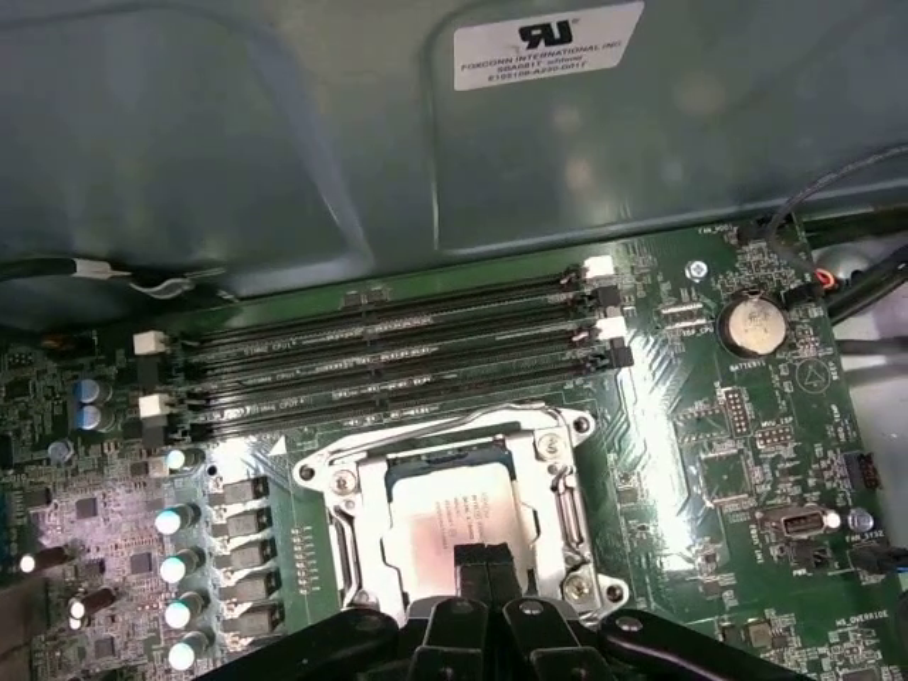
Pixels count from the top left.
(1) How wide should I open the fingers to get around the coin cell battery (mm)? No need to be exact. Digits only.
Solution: 23
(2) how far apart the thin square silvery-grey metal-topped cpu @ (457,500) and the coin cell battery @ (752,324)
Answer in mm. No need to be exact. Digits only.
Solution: 117
